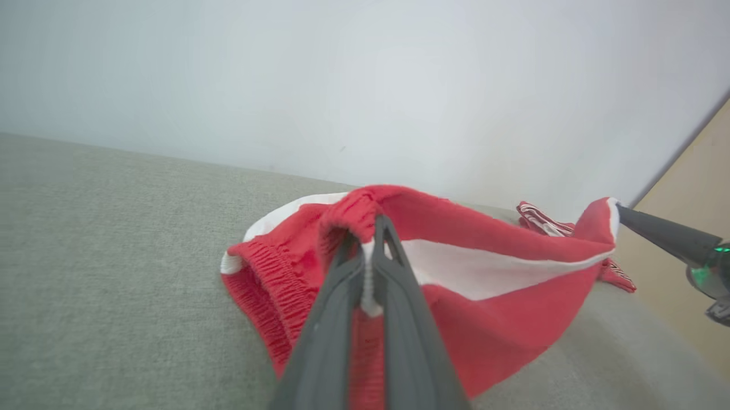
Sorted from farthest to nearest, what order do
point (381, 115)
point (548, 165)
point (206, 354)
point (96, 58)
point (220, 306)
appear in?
point (548, 165) > point (381, 115) > point (96, 58) > point (220, 306) > point (206, 354)

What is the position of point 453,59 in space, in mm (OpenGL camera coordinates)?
(166, 300, -515)

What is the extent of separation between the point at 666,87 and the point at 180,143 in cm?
125.9

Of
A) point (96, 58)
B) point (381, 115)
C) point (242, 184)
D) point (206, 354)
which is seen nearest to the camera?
point (206, 354)

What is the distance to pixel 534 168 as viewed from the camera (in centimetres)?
76.1

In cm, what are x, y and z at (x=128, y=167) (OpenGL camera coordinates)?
(-22.3, 4.8, -25.0)

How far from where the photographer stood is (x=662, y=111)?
0.813m

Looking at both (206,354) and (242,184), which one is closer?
(206,354)

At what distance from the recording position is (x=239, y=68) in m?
0.408

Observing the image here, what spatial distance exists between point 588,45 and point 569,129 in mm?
204

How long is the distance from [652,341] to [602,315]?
0.087 m

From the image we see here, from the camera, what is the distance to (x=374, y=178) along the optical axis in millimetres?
603

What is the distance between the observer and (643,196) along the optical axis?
1.058 metres

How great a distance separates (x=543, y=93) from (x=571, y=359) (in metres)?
0.613

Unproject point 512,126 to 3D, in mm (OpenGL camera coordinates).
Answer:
(353, 219, -655)

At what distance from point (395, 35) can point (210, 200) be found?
0.407 m

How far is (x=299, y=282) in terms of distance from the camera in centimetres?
16.8

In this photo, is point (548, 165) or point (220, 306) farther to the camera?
point (548, 165)

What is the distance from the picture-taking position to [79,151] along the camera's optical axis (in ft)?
0.805

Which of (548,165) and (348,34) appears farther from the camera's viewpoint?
(548,165)

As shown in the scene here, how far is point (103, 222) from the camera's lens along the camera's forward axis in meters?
0.185

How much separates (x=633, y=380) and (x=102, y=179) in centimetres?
53.5

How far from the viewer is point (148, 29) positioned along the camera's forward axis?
34.6cm
